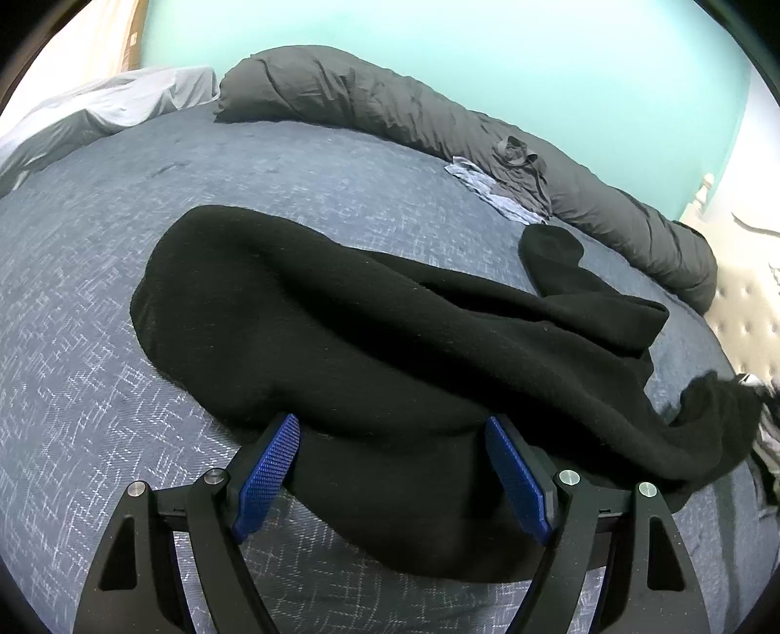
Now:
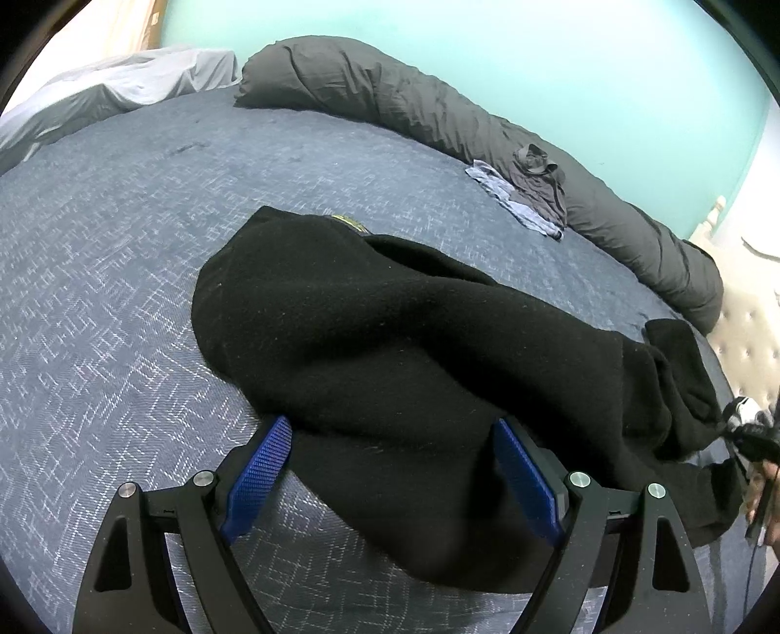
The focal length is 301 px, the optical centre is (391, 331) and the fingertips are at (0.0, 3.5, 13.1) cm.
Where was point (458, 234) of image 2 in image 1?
[433, 231]
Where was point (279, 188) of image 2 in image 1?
[255, 200]
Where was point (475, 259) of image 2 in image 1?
[450, 253]
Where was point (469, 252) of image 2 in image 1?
[444, 247]
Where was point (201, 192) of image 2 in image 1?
[181, 211]
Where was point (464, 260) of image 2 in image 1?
[439, 256]
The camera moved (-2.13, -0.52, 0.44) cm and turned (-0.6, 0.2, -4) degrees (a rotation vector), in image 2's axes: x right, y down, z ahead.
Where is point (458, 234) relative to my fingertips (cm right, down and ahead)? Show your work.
Same point in image 1: (433, 231)
Lens distortion: small
Without the rotation = (433, 231) rotated by (0.6, -0.2, 4) degrees = (439, 231)
Disparity in x = 439 - 458 = -19 px
Pixels from centre = 439 - 391 = 48 px
Depth = (focal length * move right - pixels from centre * move ahead) / disparity = (301 * (-2.13) - 48 * 0.44) / (-19) = (-641.13 - 21.12) / (-19) = -662.25 / (-19) = 34.9 cm
Right of the camera ≈ 8.1 cm
Down from the camera ≈ -11.9 cm
From the fingertips = (right, down, depth) - fingertips = (8.1, -11.9, 34.9) - (0.0, 3.5, 13.1) = (8.1, -15.4, 21.8) cm
If I closed now, would that point be between the fingertips? no
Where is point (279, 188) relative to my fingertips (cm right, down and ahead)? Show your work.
Same point in image 1: (255, 200)
Lens distortion: too large to triangulate
Estimated depth ≈ 27.5 cm
Right of the camera ≈ -11.8 cm
Down from the camera ≈ -15.1 cm
From the fingertips = (right, down, depth) - fingertips = (-11.8, -15.1, 27.5) - (0.0, 3.5, 13.1) = (-11.8, -18.6, 14.4) cm
If I closed now, would that point be between the fingertips? no
